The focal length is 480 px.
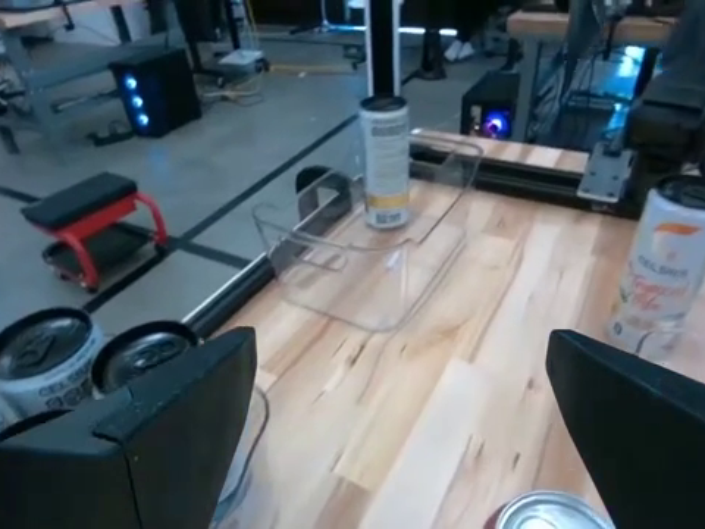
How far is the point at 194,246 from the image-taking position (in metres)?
2.16

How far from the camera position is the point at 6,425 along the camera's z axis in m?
0.25

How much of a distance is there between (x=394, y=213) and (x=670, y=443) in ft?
1.79

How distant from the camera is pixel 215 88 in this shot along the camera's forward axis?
3.90 metres

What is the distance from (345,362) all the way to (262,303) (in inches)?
5.15

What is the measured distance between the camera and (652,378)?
0.08 metres

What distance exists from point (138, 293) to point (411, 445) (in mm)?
1787

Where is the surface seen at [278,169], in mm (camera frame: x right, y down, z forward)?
(-424, -541, 2736)

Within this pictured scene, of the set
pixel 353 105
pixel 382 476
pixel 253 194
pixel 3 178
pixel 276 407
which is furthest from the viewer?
pixel 353 105

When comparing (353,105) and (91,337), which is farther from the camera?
(353,105)

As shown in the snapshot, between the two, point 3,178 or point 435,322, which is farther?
point 3,178

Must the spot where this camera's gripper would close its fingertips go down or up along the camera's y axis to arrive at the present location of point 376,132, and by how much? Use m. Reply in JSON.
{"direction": "up", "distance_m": 0.169}

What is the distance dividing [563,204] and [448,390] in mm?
361

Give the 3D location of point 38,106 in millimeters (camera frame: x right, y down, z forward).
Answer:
(-1894, -953, 2888)

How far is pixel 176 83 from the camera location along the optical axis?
10.794ft

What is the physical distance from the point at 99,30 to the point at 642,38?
3.56 meters

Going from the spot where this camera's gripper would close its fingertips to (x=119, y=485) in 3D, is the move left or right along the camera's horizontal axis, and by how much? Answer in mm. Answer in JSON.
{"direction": "left", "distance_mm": 40}

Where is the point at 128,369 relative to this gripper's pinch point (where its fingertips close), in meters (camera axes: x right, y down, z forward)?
(-0.126, 0.034, 0.134)

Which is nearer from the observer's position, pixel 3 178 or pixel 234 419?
pixel 234 419

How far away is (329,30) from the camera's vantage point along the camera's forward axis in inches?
197.41

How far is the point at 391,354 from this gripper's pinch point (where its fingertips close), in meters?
0.35

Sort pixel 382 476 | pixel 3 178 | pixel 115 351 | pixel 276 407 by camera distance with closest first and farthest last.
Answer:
pixel 115 351, pixel 382 476, pixel 276 407, pixel 3 178

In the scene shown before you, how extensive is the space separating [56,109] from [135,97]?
0.50 meters

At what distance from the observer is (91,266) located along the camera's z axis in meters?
1.86

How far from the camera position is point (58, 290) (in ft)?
6.54

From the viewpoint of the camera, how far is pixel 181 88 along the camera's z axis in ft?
10.93

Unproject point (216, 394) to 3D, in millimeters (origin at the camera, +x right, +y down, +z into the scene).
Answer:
(-24, 23, 84)
